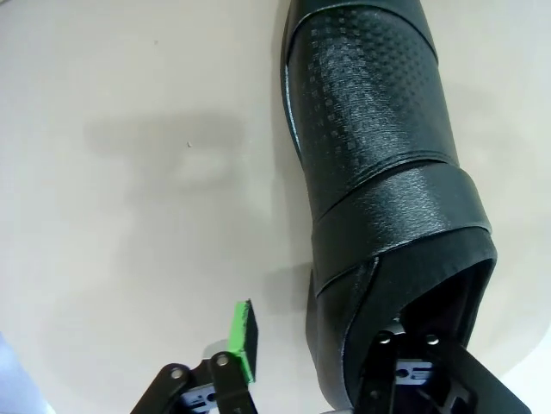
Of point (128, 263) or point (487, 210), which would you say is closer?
point (128, 263)

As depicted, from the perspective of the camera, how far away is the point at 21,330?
148 mm

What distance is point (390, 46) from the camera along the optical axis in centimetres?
11.1

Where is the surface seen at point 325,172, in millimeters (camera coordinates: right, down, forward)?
(16, -19, 113)

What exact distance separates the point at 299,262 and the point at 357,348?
83 mm

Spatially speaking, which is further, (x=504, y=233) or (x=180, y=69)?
(x=504, y=233)

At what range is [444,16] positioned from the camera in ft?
0.50

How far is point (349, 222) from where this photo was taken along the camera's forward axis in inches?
4.02

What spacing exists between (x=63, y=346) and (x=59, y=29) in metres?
0.19

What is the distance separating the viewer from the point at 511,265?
236 mm

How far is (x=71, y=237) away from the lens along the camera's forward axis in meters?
0.14

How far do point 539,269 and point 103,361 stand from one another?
0.41m

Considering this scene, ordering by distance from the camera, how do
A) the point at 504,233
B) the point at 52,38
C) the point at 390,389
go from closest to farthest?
the point at 390,389, the point at 52,38, the point at 504,233

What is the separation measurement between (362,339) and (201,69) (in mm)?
136

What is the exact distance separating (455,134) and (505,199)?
0.08 m

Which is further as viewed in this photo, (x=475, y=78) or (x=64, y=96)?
(x=475, y=78)

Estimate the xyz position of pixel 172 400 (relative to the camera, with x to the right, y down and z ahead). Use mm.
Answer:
(-34, 56, 83)

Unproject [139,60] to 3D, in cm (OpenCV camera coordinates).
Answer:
(-6.9, -7.9, 12.6)

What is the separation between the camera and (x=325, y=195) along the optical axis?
4.45 inches

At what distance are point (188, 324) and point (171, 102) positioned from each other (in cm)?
12.5

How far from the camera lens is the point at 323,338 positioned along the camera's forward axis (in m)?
0.11

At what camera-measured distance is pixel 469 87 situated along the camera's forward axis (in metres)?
0.17

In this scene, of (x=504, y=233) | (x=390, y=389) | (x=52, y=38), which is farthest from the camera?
(x=504, y=233)
